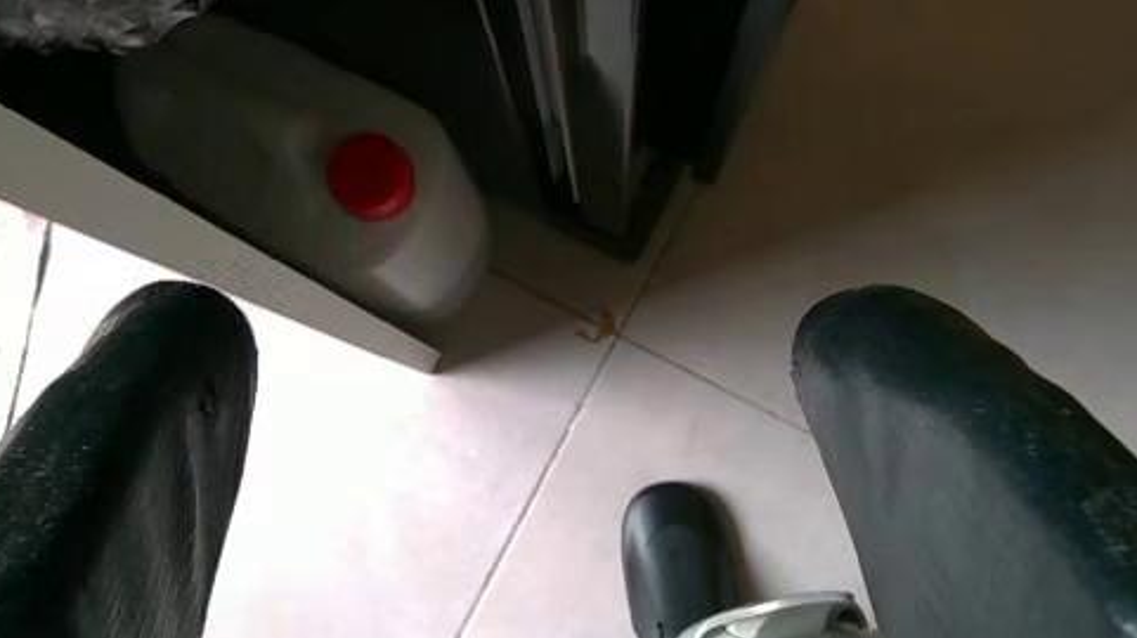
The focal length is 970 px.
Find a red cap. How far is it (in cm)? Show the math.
Position in the image: (369, 173)
Endpoints: (327, 177), (414, 177)
Apparent size = 414 − 327 = 87 px
True size ≈ 4.3 cm
Distance = focal length × true size / apparent size = 970 × 4.3 / 87 = 47.9 cm
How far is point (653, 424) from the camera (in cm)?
66.6
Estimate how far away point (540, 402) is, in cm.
68.1
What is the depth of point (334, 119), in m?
0.474
